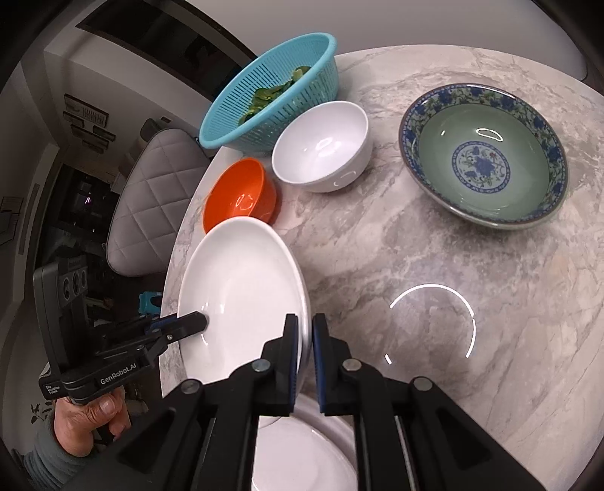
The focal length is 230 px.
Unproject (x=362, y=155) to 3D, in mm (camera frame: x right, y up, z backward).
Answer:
(52, 94, -185)

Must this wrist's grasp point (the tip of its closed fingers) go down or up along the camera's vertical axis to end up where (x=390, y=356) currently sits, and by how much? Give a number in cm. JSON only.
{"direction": "down", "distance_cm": 4.1}

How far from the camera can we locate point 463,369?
0.13m

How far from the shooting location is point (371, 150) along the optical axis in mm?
194

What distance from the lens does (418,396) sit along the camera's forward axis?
5.9cm

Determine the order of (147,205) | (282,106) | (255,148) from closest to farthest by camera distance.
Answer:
(282,106) < (255,148) < (147,205)

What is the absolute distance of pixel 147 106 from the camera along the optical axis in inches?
47.90

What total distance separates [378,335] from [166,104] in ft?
6.69

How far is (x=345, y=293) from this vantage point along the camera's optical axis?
0.20 meters

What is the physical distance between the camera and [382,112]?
0.754 feet

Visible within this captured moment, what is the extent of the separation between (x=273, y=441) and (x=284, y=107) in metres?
0.36

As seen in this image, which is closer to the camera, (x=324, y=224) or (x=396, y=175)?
(x=396, y=175)

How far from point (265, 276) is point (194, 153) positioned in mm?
630

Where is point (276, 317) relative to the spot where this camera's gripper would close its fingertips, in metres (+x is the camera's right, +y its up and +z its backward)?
(-0.019, 0.000, -0.020)

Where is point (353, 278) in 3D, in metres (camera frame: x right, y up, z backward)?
(0.046, -0.015, -0.204)

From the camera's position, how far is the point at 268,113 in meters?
0.21

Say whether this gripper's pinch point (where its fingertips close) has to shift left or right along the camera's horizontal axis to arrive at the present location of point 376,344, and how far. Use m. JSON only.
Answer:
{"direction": "right", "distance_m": 0.060}

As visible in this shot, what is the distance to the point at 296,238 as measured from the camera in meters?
0.25

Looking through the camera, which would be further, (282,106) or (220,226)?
(282,106)

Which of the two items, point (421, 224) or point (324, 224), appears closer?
point (421, 224)

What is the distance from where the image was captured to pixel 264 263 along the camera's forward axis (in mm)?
160

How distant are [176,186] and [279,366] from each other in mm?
695

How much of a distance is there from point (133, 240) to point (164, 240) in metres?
0.10

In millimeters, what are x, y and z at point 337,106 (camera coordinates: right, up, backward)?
(37, 167, -207)

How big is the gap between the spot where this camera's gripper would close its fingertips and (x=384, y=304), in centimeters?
8.5

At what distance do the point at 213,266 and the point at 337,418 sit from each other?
0.552ft

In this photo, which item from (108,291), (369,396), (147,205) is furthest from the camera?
(108,291)
